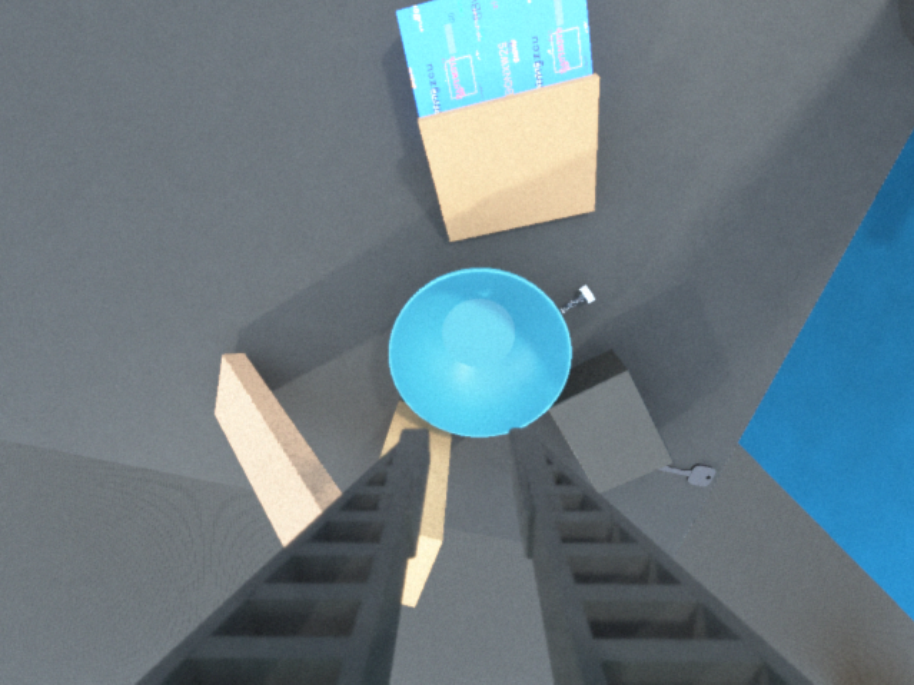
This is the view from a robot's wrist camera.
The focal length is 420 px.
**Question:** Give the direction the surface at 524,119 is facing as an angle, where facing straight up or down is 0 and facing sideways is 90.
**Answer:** approx. 27°

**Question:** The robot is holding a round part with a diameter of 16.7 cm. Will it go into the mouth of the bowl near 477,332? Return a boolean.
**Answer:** false

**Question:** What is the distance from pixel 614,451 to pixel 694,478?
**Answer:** approx. 10.7 cm

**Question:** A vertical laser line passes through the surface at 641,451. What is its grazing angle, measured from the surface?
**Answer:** approx. 90°

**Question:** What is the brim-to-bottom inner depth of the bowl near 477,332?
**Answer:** approx. 4.8 cm

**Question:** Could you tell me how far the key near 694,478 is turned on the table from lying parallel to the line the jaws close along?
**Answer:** approx. 14°

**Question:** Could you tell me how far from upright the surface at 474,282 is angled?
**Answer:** approx. 42°

